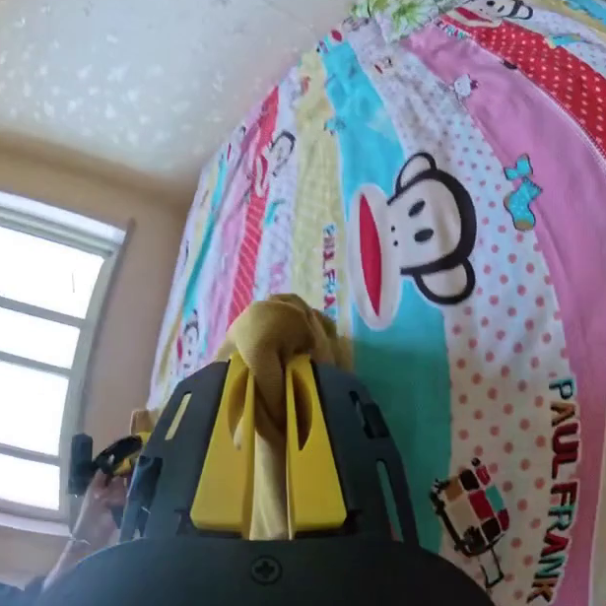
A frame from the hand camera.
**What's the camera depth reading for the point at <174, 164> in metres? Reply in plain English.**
The depth is 1.402m.

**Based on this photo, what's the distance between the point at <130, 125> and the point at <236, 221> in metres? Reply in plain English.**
1.056m or so.

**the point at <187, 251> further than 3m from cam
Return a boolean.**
False

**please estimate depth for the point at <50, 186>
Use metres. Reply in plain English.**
Roughly 1.189m from the viewpoint.

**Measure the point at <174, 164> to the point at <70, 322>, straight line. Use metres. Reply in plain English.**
Just about 1.144m.

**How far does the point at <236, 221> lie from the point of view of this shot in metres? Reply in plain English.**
About 0.757m from the camera.

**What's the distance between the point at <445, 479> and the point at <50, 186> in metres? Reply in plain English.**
Straight line: 2.134m.

